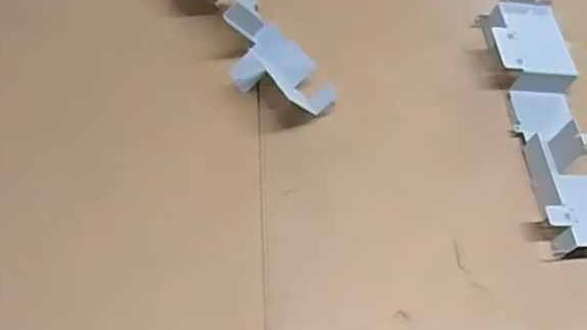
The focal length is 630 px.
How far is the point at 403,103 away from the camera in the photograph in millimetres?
733

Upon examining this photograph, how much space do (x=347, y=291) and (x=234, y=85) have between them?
0.915ft

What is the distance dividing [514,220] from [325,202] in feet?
0.65

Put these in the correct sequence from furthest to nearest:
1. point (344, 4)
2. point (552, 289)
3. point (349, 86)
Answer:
point (344, 4) > point (349, 86) > point (552, 289)

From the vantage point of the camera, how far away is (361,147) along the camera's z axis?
27.72 inches

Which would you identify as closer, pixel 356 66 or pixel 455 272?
pixel 455 272

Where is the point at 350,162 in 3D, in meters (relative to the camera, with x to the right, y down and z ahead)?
(0.063, -0.002, 0.697)

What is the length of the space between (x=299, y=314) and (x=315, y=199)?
127mm

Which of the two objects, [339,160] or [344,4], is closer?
[339,160]

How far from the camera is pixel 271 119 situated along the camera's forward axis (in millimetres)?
732

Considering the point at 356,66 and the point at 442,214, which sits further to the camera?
the point at 356,66

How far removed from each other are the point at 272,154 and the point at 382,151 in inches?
4.77

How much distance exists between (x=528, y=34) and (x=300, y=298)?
0.42 meters

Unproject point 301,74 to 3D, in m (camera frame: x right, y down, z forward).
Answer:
(0.009, -0.104, 0.731)

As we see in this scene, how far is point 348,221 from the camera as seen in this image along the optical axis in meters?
0.67

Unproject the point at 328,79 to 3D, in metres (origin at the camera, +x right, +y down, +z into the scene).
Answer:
(0.042, -0.103, 0.768)

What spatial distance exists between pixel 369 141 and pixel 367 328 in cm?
20.5

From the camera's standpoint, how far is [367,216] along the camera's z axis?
2.188 feet

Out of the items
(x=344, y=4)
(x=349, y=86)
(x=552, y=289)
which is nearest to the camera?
(x=552, y=289)

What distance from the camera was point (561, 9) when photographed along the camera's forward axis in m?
0.88

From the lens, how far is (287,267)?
0.64 m

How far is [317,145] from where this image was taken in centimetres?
71.1

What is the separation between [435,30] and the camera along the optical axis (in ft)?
2.62
